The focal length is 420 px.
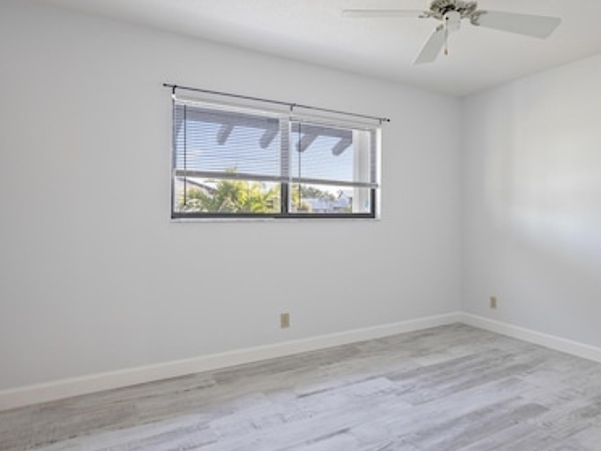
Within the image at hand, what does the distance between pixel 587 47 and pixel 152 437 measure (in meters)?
3.89

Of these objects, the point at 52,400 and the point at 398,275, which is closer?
the point at 52,400

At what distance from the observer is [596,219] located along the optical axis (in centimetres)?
303

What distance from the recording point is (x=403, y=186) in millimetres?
4069

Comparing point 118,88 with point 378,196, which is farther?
point 378,196

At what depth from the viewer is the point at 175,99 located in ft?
10.4

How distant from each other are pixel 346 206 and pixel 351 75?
1.18m

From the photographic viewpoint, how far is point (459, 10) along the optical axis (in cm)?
208

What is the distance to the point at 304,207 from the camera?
3.68 meters

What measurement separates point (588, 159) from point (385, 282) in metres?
2.06

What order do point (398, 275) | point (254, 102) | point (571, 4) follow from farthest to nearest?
point (398, 275) > point (254, 102) > point (571, 4)

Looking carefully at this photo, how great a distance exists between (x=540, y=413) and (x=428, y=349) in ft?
4.12

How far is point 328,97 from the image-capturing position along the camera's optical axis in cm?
370

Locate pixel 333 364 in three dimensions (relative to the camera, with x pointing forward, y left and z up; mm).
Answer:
(3241, -282, -1091)

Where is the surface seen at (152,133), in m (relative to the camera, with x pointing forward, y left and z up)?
(3.12, 0.98, 0.63)

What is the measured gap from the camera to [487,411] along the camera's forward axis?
2314mm

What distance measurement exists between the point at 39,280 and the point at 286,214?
1700 millimetres

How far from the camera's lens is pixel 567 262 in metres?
3.25

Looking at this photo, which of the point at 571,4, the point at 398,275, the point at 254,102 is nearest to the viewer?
the point at 571,4

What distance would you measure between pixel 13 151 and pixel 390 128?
286 cm

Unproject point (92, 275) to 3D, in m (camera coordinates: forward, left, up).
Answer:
(2.97, 1.31, -0.33)

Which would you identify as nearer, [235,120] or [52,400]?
[52,400]

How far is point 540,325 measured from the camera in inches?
136
